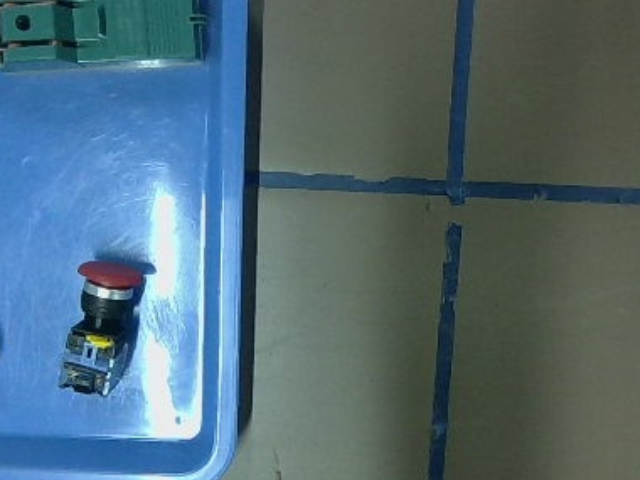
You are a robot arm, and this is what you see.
How far is it from the point at (27, 287) over to the point at (522, 59)? Measure in centimeters. Tell me briefly. Answer: About 34 cm, straight-line.
How far into the scene is the point at (610, 165), counting from the camera? Measure in centimeters. Tell me briefly. Answer: Close to 48 cm.
If I'm looking through this camera, how far away is the point at (14, 93)? Measure in centimeters. Tell me briefly. Answer: It's roughly 48 cm from the lens.
how far away is the point at (522, 59) from the camera in this shot
Measure in centimeters. Tell me briefly. Answer: 48 cm.
